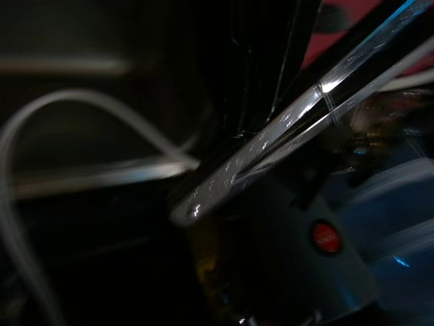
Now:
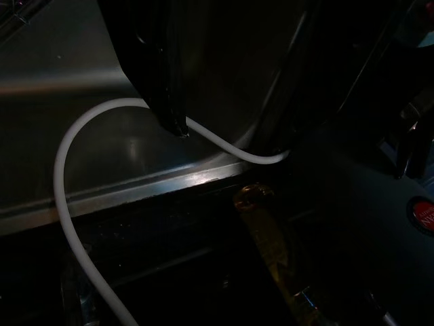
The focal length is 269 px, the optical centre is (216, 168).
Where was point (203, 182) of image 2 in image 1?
[145, 179]
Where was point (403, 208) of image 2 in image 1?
[307, 227]
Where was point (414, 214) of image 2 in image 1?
[314, 234]
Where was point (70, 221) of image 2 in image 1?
[7, 204]
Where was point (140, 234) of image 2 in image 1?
[82, 220]
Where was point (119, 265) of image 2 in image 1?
[58, 245]
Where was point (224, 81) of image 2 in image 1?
[176, 88]
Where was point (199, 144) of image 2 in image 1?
[145, 144]
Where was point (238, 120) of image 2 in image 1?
[183, 127]
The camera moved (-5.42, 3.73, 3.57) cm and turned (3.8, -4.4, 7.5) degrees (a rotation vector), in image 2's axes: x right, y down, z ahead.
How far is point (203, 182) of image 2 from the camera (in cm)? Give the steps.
Same point in image 1: (145, 179)
Lens distortion: small
With the camera's turn undone = (145, 179) rotated by (-3.8, 4.4, -7.5) degrees = (169, 204)
Parallax in x = 169 - 203 = -34 px
Pixels from centre = 169 - 216 = -47 px
Depth = (focal length * move right - pixels from centre * move ahead) / parallax = (269 * (-5.42) - (-47) * 3.57) / (-34) = (-1457.98 - (-167.79)) / (-34) = -1290.19 / (-34) = 37.9 cm
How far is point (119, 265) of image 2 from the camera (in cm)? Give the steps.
Same point in image 1: (58, 245)
Lens distortion: small
With the camera's turn undone = (58, 245) rotated by (-3.8, 4.4, -7.5) degrees = (93, 280)
Parallax in x = 93 - 119 = -26 px
Pixels from centre = 93 - 216 = -123 px
Depth = (focal length * move right - pixels from centre * move ahead) / parallax = (269 * (-5.42) - (-123) * 3.57) / (-26) = (-1457.98 - (-439.11)) / (-26) = -1018.87 / (-26) = 39.2 cm
